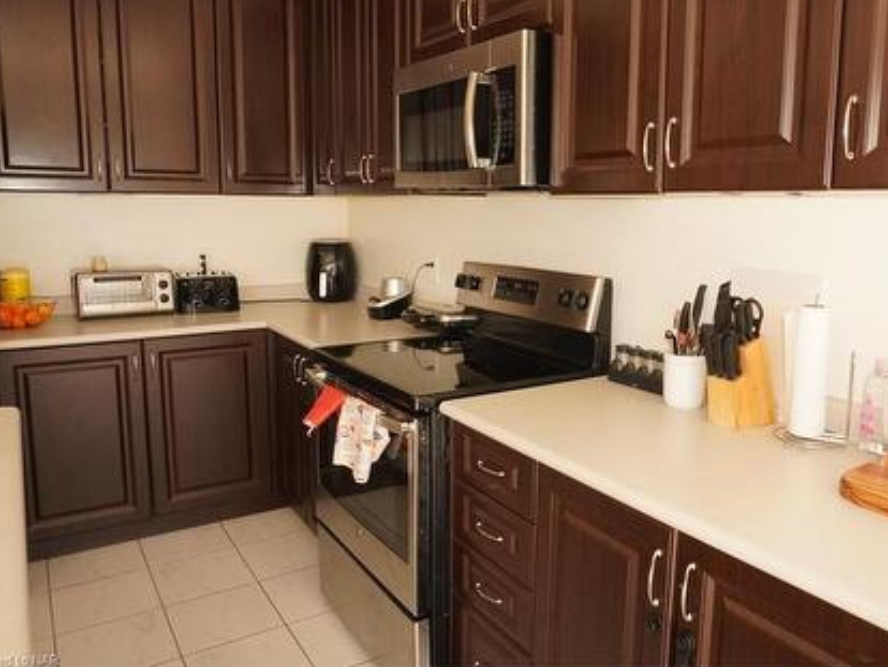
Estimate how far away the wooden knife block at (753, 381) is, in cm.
151.8
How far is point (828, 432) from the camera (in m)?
1.43
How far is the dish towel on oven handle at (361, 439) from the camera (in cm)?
189.3
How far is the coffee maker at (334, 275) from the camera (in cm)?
337.3
